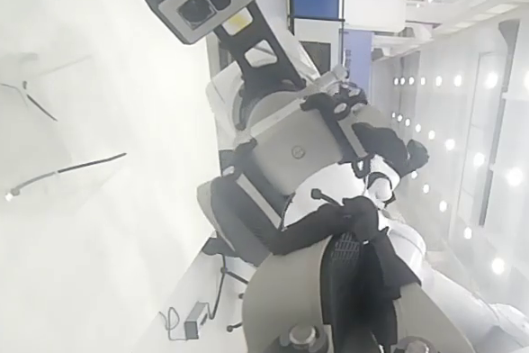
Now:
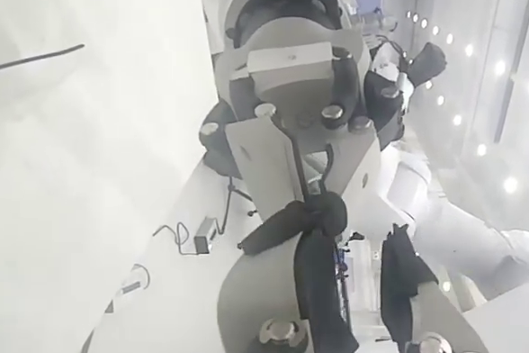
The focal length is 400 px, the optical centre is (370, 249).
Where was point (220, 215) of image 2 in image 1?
[212, 300]
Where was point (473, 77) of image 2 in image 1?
[455, 168]
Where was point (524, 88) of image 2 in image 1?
[503, 177]
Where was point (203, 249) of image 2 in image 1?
[193, 335]
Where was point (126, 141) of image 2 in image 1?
[145, 229]
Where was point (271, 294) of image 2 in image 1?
moved
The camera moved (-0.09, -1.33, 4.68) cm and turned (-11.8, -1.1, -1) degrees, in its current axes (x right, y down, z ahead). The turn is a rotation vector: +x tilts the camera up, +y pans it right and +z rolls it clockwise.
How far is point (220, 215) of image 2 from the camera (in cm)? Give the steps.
In image 1: (212, 300)
Lens distortion: small
Corrected for the turn = (212, 300) rotated by (11.8, 1.1, 1) degrees = (221, 215)
Parallax in x = 221 - 220 = 1 px, too small to triangulate
Estimated depth: about 292.9 cm
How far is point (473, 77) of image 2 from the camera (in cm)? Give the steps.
In image 1: (455, 168)
Lens distortion: small
Corrected for the turn = (455, 168) rotated by (11.8, 1.1, 1) degrees = (471, 78)
Parallax in x = 471 - 473 = -2 px, too small to triangulate
Estimated depth: about 644.4 cm
